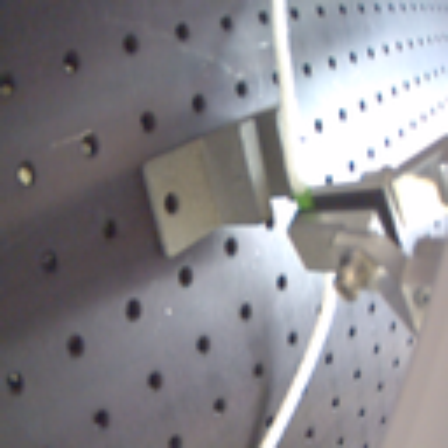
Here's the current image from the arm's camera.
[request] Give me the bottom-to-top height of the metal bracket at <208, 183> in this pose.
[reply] 2.8 centimeters
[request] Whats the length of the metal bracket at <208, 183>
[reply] 4.2 centimeters
